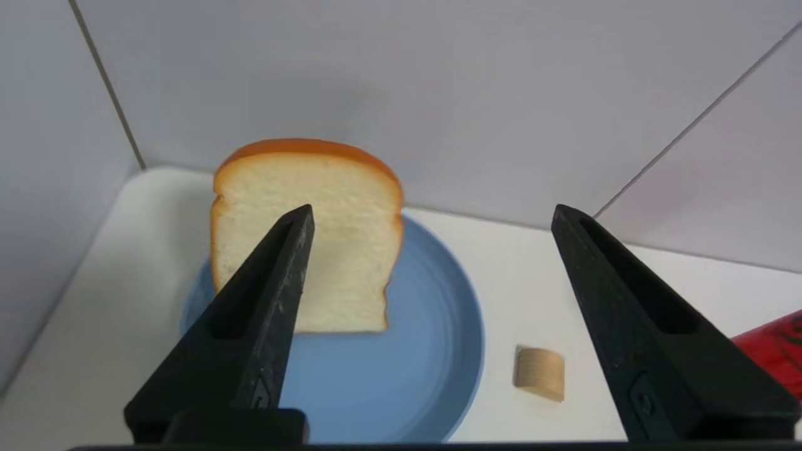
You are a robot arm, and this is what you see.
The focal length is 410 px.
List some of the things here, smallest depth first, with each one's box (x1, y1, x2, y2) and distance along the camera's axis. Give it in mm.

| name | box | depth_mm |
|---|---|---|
| bread slice | [211, 139, 404, 333] | 218 |
| blue plate | [180, 218, 484, 443] | 282 |
| small wooden cylinder | [514, 348, 565, 402] | 293 |

